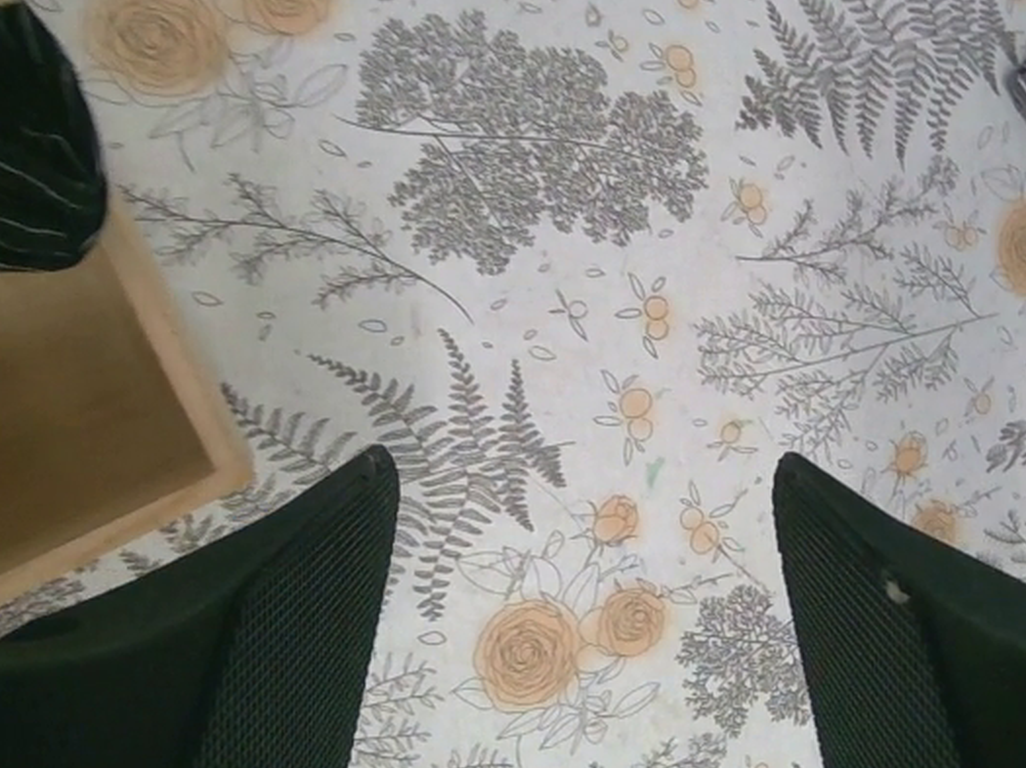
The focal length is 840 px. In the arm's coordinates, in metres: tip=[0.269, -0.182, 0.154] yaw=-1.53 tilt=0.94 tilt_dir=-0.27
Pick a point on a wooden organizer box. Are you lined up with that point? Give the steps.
Wooden organizer box: pixel (0, 426)
Where the gripper would land if lowered vertically: (425, 414)
Offset right in the picture ~ -0.123 m
Offset up in the picture ~ -0.001 m
Picture right, in the arm's axes = (cos(yaw), sin(yaw)) = (cos(-1.53), sin(-1.53)) = (0.041, -0.999)
Picture up, in the arm's axes = (-sin(yaw), cos(yaw)) = (0.999, 0.041)
Move = offset right * picture right + offset up * picture up = -0.123 * (0.041, -0.999) + (-0.001) * (0.999, 0.041) = (-0.006, 0.123) m
New position = tip + move = (0.269, -0.182) + (-0.006, 0.123) = (0.263, -0.059) m
Distance to move = sqrt((-0.006)**2 + 0.123**2) = 0.123 m
Lined up (within 0.02 m)? 0.123 >= 0.02, so no
